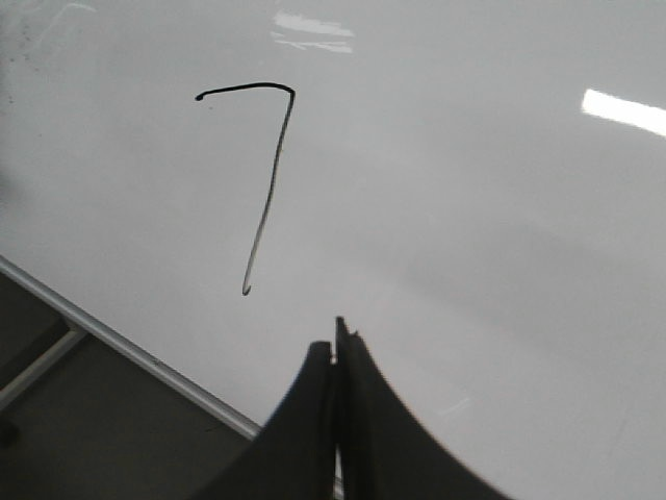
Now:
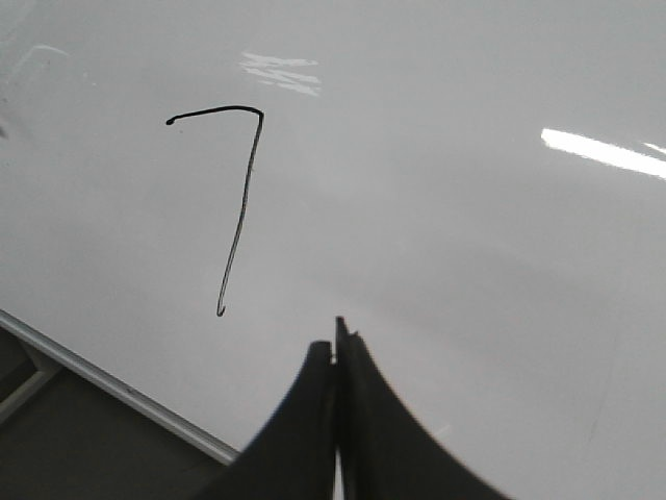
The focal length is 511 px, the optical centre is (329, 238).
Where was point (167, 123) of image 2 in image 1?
[196, 99]
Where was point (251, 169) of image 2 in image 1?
[280, 149]
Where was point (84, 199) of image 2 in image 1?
[114, 172]
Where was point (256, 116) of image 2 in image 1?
[287, 94]
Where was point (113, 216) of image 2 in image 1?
[142, 190]
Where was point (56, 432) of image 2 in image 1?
[85, 389]
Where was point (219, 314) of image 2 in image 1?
[244, 293]
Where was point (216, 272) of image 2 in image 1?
[243, 252]
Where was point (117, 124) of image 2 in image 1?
[146, 98]
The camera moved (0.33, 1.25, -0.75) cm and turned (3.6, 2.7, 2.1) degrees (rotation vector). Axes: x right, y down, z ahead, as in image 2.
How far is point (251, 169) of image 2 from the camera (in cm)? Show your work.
Same point in image 1: (280, 149)
Lens distortion: small
Without the rotation = (280, 149) rotated by (-3.6, -2.7, -2.1) degrees = (253, 184)
Shift in y = 184 - 169 = 15 px
Pixels from centre = 184 - 238 = -54 px
Depth = (focal length * move down - pixels from centre * move ahead) / shift = (511 * 1.25 - (-54) * (-0.75)) / 15 = (638.75 - 40.5) / 15 = 598.25 / 15 = 39.9 cm
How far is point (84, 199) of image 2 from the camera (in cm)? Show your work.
Same point in image 1: (114, 172)
Lens distortion: small
Without the rotation = (114, 172) rotated by (-3.6, -2.7, -2.1) degrees = (85, 212)
Shift in y = 212 - 199 = 13 px
Pixels from centre = 212 - 238 = -26 px
Depth = (focal length * move down - pixels from centre * move ahead) / shift = (511 * 1.25 - (-26) * (-0.75)) / 13 = (638.75 - 19.5) / 13 = 619.25 / 13 = 47.6 cm
